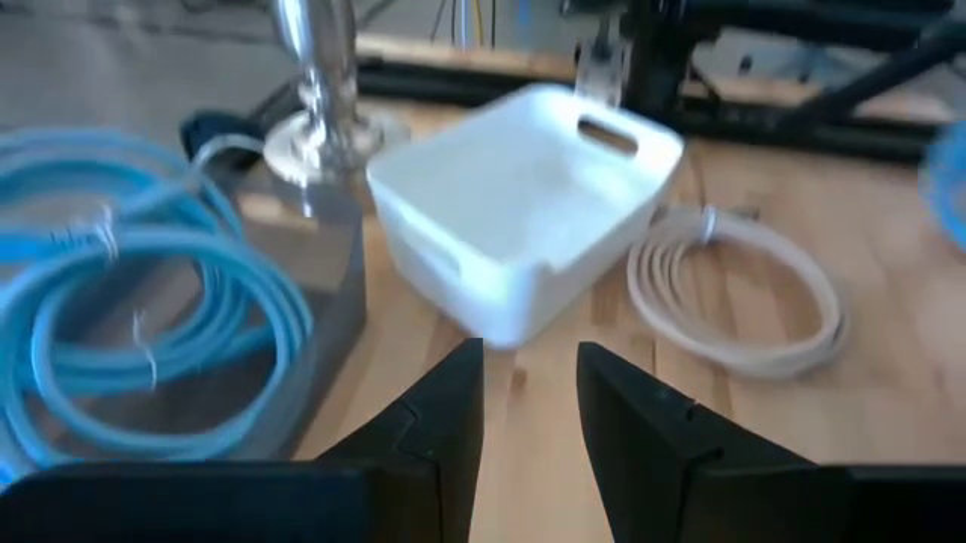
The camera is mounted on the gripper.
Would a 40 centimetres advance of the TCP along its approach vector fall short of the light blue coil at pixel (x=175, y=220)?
no

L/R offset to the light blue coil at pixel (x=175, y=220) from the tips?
left: 17.7 centimetres

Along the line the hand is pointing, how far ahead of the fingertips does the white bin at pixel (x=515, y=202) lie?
about 30.7 centimetres

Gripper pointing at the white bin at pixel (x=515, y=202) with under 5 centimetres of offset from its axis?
yes

